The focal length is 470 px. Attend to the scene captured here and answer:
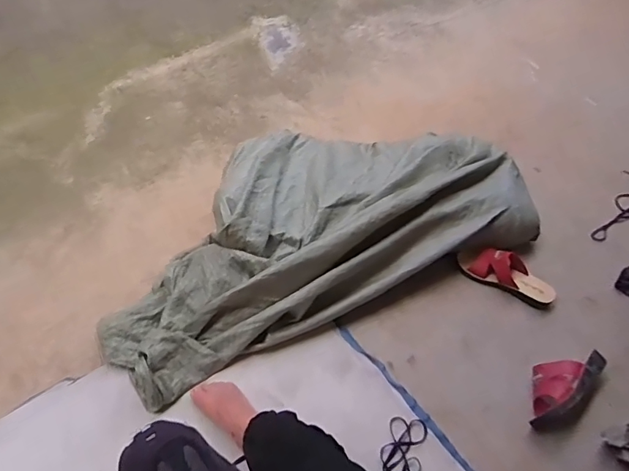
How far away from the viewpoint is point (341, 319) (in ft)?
3.591

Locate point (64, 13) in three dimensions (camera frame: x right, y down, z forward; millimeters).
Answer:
(-1203, -1071, 2133)

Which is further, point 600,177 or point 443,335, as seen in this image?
point 600,177

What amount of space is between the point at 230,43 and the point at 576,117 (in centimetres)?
139.3

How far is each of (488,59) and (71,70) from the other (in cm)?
164.4

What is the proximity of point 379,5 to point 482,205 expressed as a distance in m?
1.532

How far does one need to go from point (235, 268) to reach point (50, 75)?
1369 mm

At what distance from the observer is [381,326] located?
1095mm

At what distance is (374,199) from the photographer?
116.5cm

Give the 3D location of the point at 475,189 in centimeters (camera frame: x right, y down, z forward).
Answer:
(40.6, -12.0, 120.3)

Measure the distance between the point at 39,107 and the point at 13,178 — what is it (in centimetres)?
42.0

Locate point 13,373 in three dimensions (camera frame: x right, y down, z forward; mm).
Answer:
(-635, 288, 972)

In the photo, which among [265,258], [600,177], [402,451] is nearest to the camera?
[402,451]

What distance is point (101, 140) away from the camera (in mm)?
1509

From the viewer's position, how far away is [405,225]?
3.539 feet

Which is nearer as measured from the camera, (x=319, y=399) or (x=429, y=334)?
(x=319, y=399)

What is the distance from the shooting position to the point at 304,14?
7.478 ft

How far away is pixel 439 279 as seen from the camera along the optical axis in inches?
46.32

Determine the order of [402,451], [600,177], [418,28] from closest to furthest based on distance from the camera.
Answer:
[402,451] → [600,177] → [418,28]

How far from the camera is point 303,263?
1.018 m

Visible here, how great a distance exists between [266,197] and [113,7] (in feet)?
5.724

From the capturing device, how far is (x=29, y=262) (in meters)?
1.115
